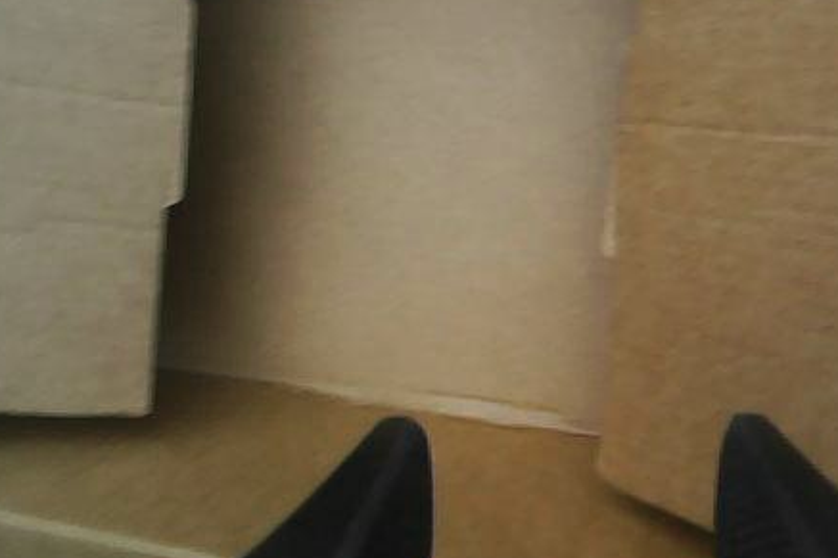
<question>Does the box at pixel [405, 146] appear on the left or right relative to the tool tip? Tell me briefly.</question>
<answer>Left, no doubt.</answer>
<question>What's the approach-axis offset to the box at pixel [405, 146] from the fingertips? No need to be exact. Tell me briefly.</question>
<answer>Estimated 20 cm.</answer>
